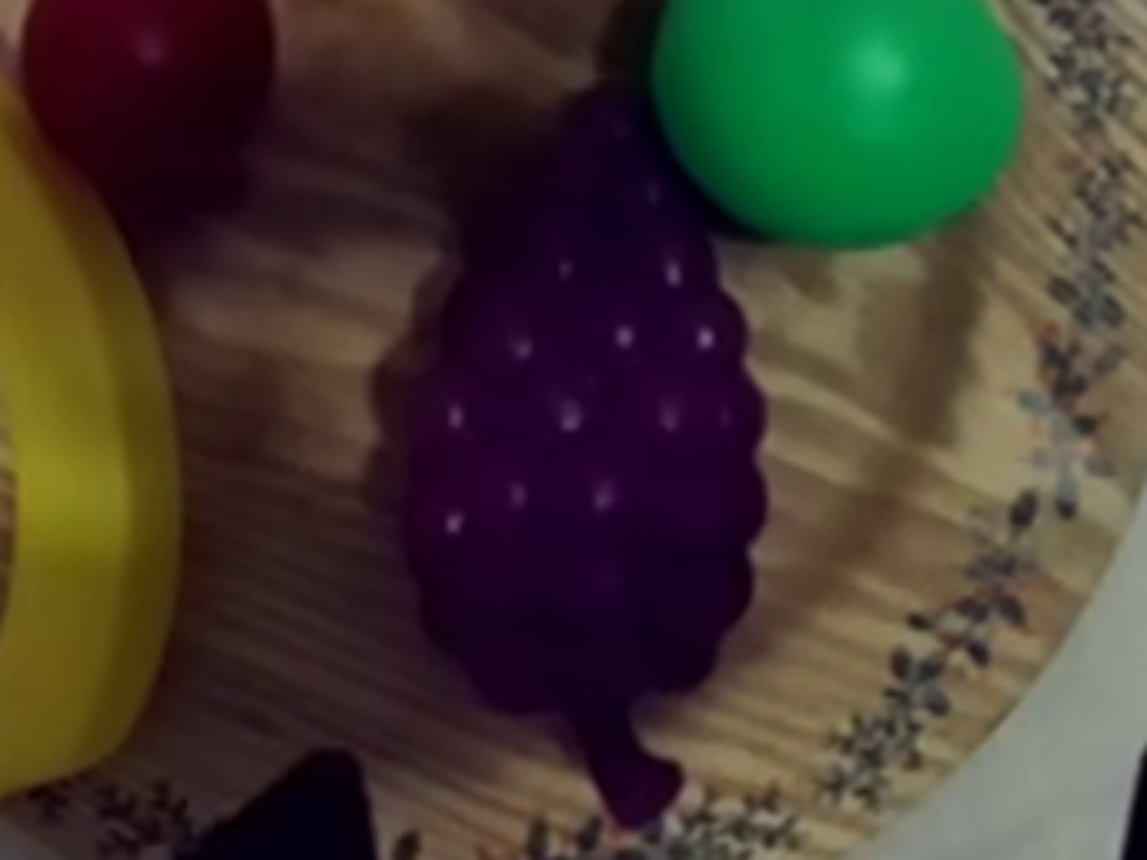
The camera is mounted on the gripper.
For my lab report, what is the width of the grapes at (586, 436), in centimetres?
6 cm
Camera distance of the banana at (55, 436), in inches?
8 in
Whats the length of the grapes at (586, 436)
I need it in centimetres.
13 cm
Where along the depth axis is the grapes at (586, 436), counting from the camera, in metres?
0.22 m
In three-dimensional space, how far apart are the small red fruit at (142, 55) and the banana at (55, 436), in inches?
3 in
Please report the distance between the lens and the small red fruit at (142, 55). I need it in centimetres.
20 cm
